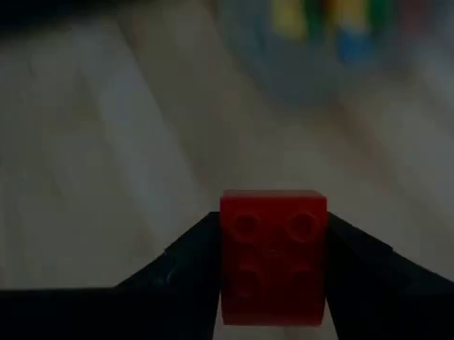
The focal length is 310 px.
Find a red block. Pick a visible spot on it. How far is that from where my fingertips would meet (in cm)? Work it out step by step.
Where the fingertips would meet: pixel (270, 223), depth ≈ 10.9 cm
Red block: pixel (272, 222), depth ≈ 8.8 cm
Forward = object depth - fingertip depth = 8.8 - 10.9 = -2.1 cm
Right of the fingertips ≈ -0.1 cm
Down from the fingertips ≈ -0.4 cm
Straight-line distance = sqrt(forward^2 + right^2 + down^2) = sqrt((-2.1)^2 + (-0.1)^2 + (-0.4)^2) = 2.1 cm
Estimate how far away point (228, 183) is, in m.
0.223
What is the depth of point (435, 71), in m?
0.278
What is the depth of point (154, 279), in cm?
6.2
